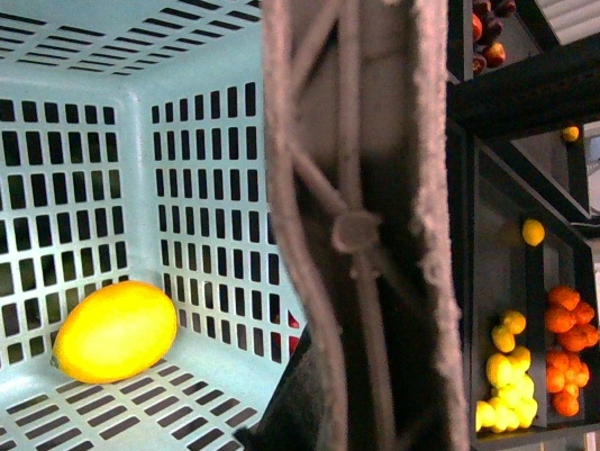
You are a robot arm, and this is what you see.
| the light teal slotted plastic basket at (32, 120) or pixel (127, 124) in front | The light teal slotted plastic basket at (32, 120). |
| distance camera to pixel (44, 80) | 27.6 cm. |
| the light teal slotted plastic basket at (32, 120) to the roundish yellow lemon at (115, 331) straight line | 14.3 cm. |
